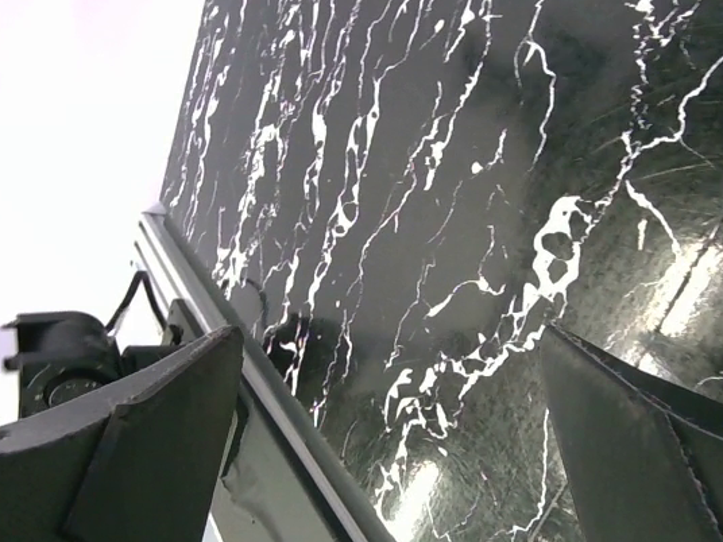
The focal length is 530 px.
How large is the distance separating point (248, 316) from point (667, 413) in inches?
15.32

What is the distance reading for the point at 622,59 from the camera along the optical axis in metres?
0.201

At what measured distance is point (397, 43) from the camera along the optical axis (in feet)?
1.035

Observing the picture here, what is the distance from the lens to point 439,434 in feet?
0.866

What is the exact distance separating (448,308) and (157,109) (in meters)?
0.540

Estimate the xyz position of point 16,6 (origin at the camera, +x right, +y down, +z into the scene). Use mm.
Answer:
(-351, -270, 557)

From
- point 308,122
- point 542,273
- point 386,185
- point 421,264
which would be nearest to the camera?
point 542,273

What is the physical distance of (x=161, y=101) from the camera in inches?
25.96

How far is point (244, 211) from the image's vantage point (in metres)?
0.467

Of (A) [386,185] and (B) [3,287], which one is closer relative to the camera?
(A) [386,185]

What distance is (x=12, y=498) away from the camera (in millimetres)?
63

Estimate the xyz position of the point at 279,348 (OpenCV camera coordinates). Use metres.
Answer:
(-0.061, 0.058, 0.400)

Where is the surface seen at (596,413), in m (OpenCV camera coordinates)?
(0.049, 0.029, 0.106)

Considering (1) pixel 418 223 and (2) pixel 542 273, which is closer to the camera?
(2) pixel 542 273

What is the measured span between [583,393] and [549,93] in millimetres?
158

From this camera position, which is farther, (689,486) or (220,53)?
(220,53)

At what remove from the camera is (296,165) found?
0.401 metres

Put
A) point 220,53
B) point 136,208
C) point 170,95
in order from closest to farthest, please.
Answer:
1. point 220,53
2. point 170,95
3. point 136,208

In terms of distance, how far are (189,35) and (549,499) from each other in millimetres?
628

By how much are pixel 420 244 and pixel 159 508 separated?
0.678 ft

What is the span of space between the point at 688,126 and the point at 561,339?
4.20 inches

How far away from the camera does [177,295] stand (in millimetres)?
584

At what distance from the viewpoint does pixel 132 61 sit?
62.6cm
